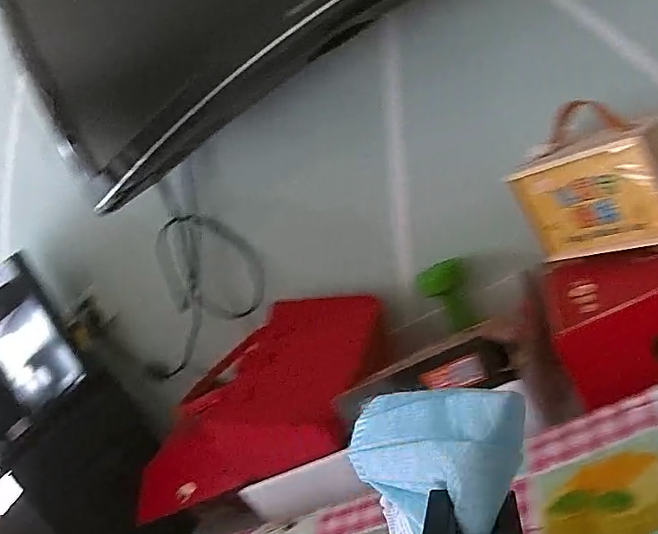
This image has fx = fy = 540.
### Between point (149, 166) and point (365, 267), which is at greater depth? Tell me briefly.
Point (365, 267) is the farther one.

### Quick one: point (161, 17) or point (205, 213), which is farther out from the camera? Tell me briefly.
Farther: point (205, 213)

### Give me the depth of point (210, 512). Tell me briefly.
Estimated at 0.904 m.

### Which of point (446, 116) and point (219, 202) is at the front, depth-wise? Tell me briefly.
Point (446, 116) is the nearer one.

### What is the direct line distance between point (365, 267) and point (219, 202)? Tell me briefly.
It comes to 0.278 m.

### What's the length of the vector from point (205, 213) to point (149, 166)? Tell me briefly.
About 0.194 m, straight-line.

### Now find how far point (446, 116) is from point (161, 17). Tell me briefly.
Approximately 0.427 m.

